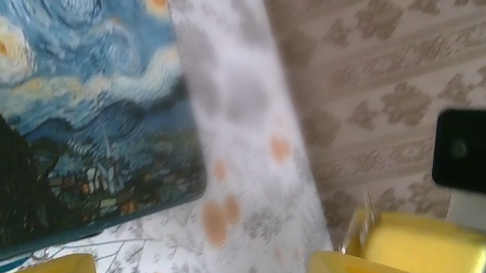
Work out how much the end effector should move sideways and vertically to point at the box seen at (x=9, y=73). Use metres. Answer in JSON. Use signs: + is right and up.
{"right_m": -0.058, "up_m": 0.028}
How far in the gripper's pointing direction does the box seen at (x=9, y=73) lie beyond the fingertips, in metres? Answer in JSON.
{"estimate_m": 0.051}
